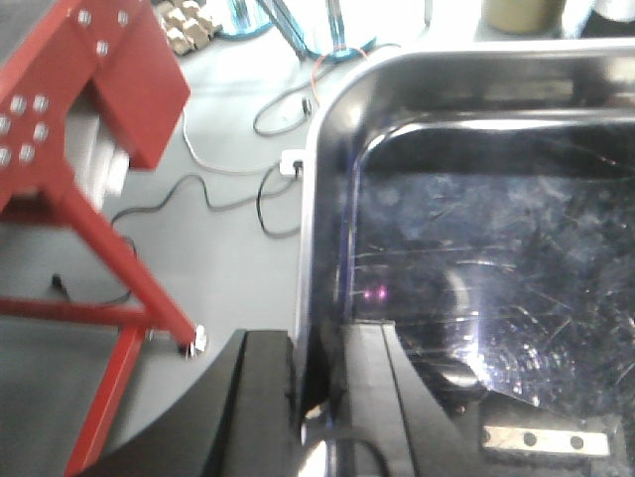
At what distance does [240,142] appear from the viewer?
1370 mm

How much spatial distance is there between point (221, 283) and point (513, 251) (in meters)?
1.131

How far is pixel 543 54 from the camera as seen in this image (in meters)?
0.166

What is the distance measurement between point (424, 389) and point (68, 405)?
1278 mm

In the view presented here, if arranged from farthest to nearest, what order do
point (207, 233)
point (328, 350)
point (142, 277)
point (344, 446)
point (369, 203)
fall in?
point (207, 233)
point (142, 277)
point (369, 203)
point (328, 350)
point (344, 446)

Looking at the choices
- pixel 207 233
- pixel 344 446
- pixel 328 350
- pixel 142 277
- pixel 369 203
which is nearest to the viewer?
pixel 344 446

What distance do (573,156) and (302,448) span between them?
0.111 meters

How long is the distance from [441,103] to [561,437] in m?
0.096

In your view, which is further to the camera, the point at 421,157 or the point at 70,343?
the point at 70,343

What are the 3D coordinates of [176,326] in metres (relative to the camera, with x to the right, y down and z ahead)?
(-0.293, 0.254, 1.113)

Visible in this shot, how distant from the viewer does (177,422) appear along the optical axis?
0.076 metres

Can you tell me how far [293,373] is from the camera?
0.101 meters

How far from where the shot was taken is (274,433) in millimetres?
81

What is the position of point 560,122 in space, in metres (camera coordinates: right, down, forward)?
(0.078, -0.028, 0.152)

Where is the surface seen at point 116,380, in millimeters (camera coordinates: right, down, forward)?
(-408, 359, 1068)

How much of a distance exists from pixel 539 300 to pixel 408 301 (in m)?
0.035

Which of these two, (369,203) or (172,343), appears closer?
(369,203)

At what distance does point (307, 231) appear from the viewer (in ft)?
0.451

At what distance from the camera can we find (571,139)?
14.7 centimetres

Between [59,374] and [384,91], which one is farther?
[59,374]

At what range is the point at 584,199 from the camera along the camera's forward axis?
5.52 inches

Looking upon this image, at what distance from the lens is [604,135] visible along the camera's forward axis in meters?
0.155

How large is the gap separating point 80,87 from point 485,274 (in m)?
0.664
